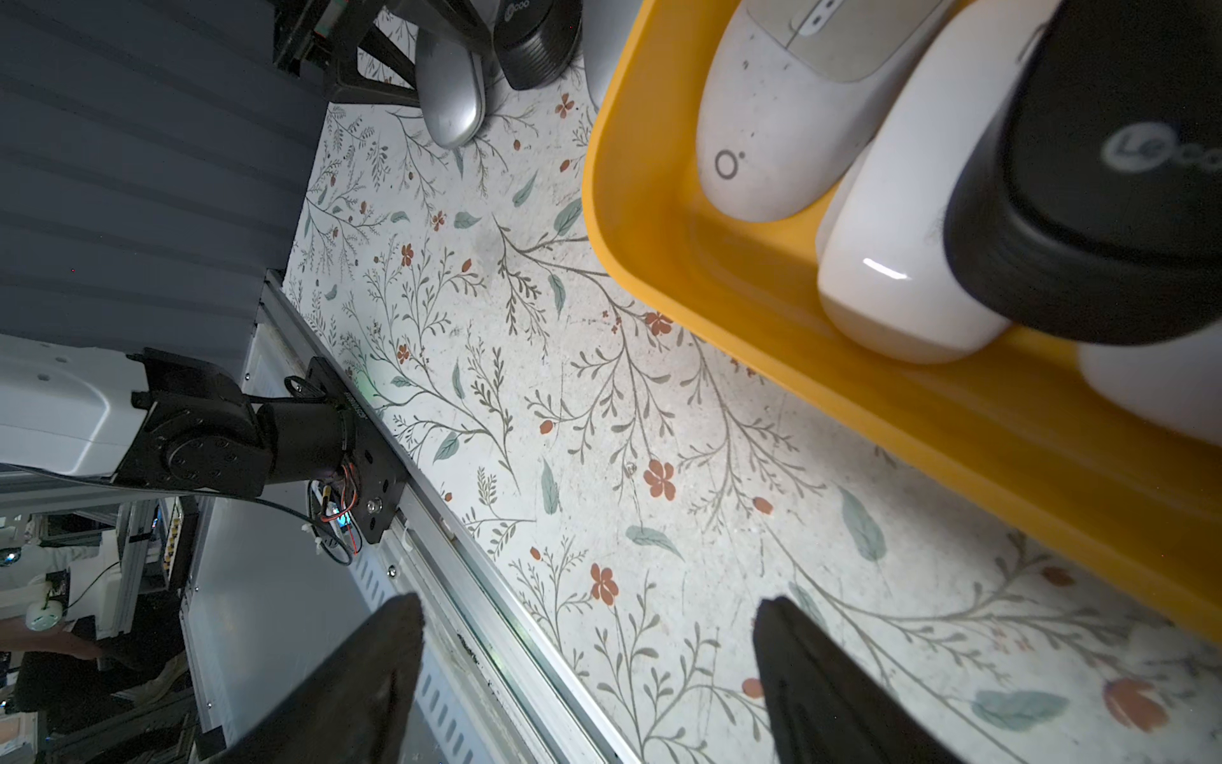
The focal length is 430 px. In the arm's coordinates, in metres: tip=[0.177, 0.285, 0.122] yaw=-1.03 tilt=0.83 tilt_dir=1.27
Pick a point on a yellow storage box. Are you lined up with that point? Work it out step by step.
Yellow storage box: at (727, 291)
Spot straight below the gripper: (749, 527)
Error right in the image: about -0.003 m
Error up in the image: about 0.096 m
Image right, in the arm's axes = (cos(yaw), sin(yaw)) = (cos(-1.03), sin(-1.03)) = (0.515, -0.857)
Image up, in the arm's axes = (-sin(yaw), cos(yaw)) = (0.857, 0.515)
Move = error right * image right + error up * image up = -0.003 * (0.515, -0.857) + 0.096 * (0.857, 0.515) = (0.081, 0.052) m
Target = tip + move = (0.177, 0.285) + (0.081, 0.052) = (0.258, 0.337) m
Distance to move = sqrt(0.081^2 + 0.052^2) = 0.096 m
Lined up (within 0.02 m)? 0.096 >= 0.02, so no
